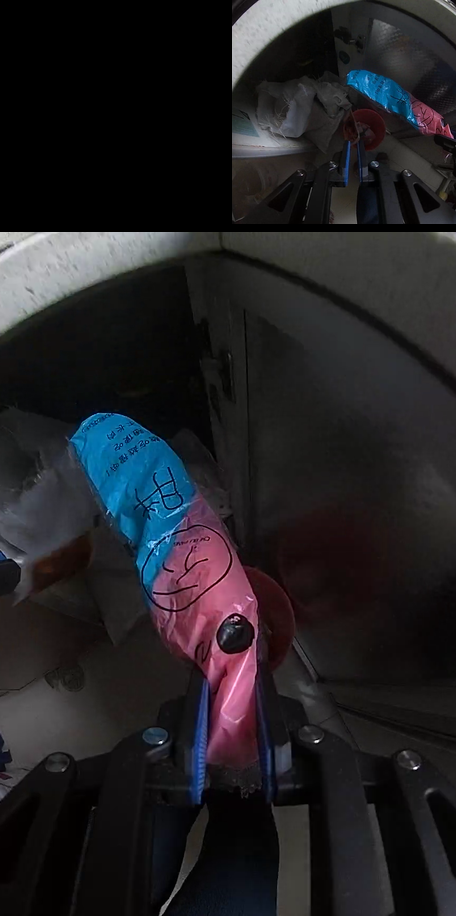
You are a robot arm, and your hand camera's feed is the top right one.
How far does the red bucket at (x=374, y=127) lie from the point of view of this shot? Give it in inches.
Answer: 24.3
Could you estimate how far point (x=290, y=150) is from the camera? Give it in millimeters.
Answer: 309
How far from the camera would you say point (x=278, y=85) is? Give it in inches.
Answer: 11.4
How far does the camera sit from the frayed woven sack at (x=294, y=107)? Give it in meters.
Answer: 0.270
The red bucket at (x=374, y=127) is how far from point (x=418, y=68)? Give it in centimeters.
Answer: 48.7
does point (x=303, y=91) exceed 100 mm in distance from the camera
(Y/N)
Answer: Y
